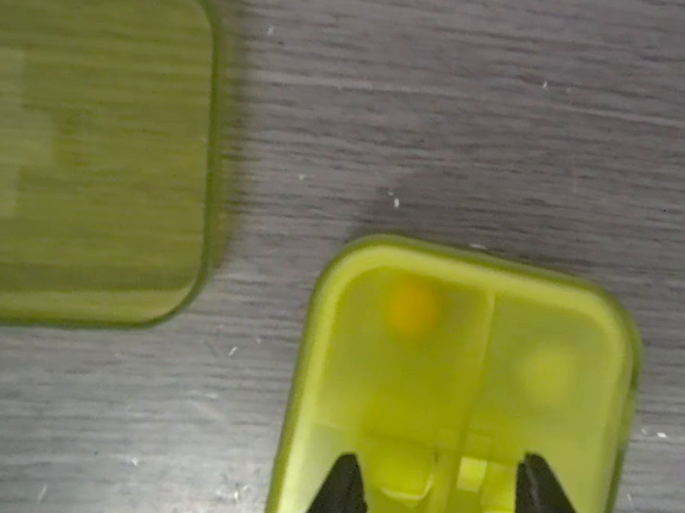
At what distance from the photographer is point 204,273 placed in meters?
0.126

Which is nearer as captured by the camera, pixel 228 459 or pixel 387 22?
pixel 387 22

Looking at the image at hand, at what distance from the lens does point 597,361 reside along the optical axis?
0.101 m

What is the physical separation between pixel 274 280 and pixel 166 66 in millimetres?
50

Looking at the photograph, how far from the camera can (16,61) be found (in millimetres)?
125

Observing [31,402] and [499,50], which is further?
[31,402]

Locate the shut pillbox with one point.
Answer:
(457, 357)

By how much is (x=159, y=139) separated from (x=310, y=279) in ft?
0.143

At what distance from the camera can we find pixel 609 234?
11.3 centimetres

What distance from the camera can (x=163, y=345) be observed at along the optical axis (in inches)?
5.18

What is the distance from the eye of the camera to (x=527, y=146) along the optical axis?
0.369 ft

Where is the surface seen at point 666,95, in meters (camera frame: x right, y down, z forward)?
(0.076, -0.035, 0.106)

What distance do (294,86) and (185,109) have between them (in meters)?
0.024

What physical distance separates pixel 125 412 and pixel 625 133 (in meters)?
0.129

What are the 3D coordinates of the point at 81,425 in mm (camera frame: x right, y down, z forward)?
(-56, 34, 137)

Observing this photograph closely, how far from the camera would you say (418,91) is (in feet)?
0.374

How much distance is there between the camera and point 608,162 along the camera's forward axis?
11.0 centimetres
